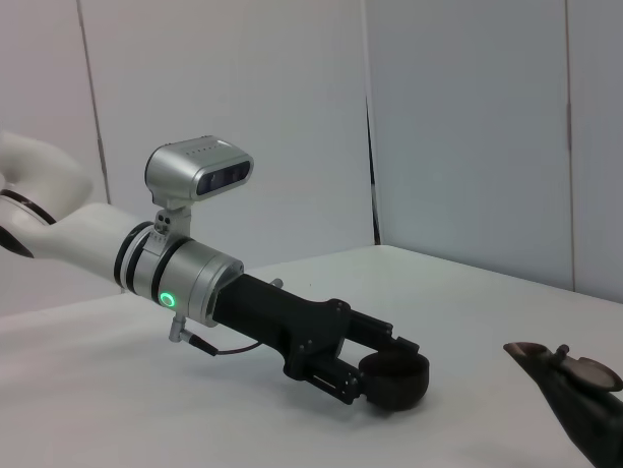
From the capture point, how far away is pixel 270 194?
2.938ft

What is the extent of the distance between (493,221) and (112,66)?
0.51 meters

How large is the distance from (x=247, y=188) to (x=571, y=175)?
43.1 centimetres

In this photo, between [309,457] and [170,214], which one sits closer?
[309,457]

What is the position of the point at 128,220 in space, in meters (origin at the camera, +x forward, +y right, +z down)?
(0.493, -0.145, -0.011)

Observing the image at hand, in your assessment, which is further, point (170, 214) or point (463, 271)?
point (463, 271)

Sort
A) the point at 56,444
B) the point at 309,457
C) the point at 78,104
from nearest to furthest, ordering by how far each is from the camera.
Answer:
1. the point at 309,457
2. the point at 56,444
3. the point at 78,104

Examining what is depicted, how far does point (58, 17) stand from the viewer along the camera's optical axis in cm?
73.8

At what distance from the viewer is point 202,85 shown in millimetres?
825

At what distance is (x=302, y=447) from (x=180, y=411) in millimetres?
115

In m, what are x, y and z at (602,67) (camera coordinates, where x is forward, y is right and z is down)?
(0.593, 0.279, -0.160)

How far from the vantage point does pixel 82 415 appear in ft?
1.57

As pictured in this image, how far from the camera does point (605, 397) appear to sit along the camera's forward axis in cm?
30.4

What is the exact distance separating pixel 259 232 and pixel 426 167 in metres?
0.26

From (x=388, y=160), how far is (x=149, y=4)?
39.5 centimetres

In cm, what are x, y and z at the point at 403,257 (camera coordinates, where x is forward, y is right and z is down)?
(89.4, 13.5, 3.5)

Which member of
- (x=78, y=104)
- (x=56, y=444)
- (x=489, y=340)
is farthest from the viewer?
(x=78, y=104)

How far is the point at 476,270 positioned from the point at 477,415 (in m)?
0.39

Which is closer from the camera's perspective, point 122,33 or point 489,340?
point 489,340

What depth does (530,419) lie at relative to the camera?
0.41 m

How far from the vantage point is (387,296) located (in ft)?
2.35

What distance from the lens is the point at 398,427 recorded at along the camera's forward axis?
419 millimetres

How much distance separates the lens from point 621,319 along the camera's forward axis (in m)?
0.58
